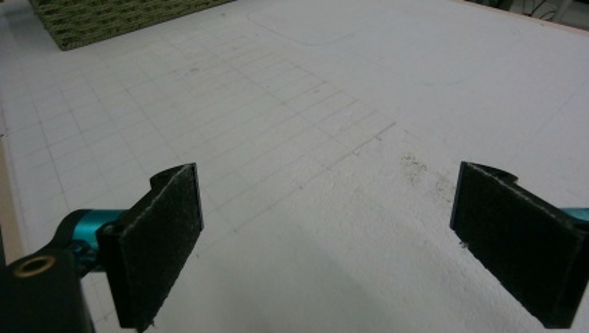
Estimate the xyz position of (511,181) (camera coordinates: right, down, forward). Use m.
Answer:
(0.058, 0.004, 0.080)

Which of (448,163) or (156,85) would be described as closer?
(448,163)

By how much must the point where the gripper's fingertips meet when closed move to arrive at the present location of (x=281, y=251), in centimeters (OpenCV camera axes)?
(-1.6, 3.7, 5.0)

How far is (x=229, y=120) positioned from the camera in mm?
243

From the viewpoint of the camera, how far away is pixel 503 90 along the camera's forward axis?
251 millimetres

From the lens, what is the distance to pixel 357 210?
0.586 feet

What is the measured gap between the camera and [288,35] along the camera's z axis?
0.348 metres

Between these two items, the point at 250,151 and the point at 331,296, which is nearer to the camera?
the point at 331,296

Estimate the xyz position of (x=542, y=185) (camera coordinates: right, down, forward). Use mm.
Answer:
(153, 11, 184)

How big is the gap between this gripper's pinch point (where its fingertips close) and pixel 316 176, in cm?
8.5

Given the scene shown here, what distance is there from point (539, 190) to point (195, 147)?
0.227 m

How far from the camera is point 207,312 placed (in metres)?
0.142

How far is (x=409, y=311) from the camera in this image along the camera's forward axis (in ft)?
0.454

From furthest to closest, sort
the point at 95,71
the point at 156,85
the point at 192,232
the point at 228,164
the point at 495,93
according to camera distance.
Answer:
the point at 95,71 → the point at 156,85 → the point at 495,93 → the point at 228,164 → the point at 192,232

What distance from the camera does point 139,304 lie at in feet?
0.214

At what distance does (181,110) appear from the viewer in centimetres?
25.5

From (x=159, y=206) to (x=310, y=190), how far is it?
0.405 ft

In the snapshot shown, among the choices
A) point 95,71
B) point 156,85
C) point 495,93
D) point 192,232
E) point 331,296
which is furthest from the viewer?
point 95,71

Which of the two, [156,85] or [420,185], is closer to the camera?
[420,185]

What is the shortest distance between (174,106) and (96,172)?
8.3 centimetres

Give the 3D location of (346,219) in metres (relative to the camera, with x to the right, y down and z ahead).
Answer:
(0.031, 0.030, 0.174)

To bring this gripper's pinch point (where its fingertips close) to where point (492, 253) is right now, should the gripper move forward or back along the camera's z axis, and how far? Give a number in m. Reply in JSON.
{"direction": "back", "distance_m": 0.030}

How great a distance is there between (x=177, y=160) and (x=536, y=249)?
0.203 metres

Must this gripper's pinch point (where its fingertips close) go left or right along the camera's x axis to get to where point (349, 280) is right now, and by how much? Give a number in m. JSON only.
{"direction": "right", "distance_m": 0.019}

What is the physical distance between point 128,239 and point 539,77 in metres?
0.335

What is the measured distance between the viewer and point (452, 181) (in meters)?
0.189

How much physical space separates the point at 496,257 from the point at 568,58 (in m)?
0.310
